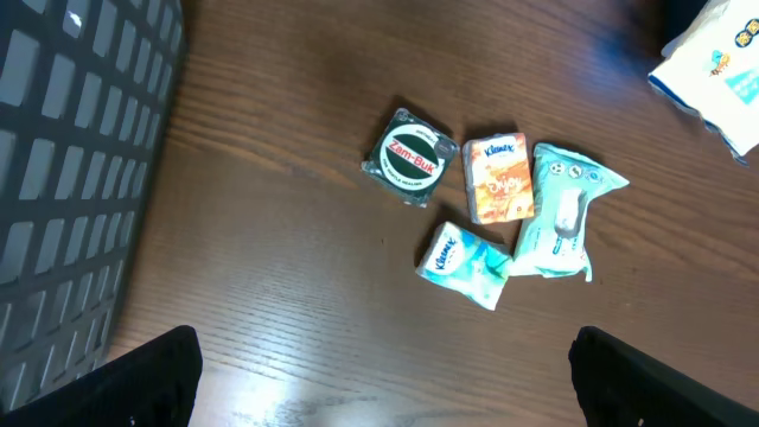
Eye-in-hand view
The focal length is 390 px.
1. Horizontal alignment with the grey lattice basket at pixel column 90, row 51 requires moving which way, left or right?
left
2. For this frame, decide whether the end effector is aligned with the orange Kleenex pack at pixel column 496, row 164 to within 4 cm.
Nope.
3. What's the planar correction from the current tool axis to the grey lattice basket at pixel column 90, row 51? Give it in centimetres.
left by 13.4; up by 6.2
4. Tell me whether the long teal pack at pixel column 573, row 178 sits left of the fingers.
Nope.
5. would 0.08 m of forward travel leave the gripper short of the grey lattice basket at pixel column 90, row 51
Yep.
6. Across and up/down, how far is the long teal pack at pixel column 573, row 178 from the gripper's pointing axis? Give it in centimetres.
right by 16.7; down by 4.7
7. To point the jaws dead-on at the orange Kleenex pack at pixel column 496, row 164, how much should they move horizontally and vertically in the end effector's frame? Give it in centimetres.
right by 9.7; down by 3.4
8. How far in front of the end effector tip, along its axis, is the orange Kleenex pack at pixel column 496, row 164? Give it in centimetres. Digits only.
24.3
